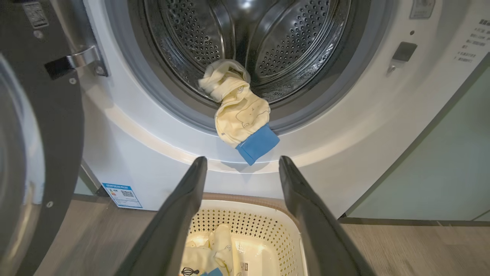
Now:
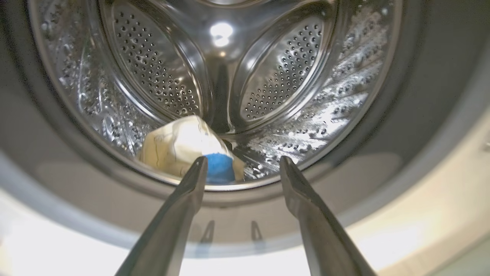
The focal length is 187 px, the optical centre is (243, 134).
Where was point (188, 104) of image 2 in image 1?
[213, 58]
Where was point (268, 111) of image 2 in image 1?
[279, 70]
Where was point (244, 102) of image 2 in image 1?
[259, 60]
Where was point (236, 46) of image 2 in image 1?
[256, 9]
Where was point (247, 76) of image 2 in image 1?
[263, 36]
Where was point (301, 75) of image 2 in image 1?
[309, 39]
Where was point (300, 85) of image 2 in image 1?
[307, 48]
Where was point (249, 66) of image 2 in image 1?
[266, 28]
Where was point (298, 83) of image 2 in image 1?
[306, 46]
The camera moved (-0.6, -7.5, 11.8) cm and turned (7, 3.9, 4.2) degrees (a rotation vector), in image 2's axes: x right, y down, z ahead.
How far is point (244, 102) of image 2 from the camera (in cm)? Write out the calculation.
In image 1: (259, 60)
Lens distortion: small
With the camera's turn undone = (259, 60) rotated by (-7, -3.9, -4.2) degrees = (241, 85)
Parallax in y = 85 - 102 = -17 px
Pixels from centre = 85 - 134 = -49 px
Depth = (focal length * move down - pixels from centre * move ahead) / parallax = (187 * (-7.5) - (-49) * 11.8) / (-17) = (-1402.5 - (-578.2)) / (-17) = -824.3 / (-17) = 48.5 cm
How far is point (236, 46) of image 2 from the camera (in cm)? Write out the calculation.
In image 1: (256, 9)
Lens distortion: small
With the camera's turn undone = (256, 9) rotated by (-7, -3.9, -4.2) degrees = (235, 40)
Parallax in y = 40 - 46 = -6 px, too small to triangulate
Estimated depth: about 41.8 cm
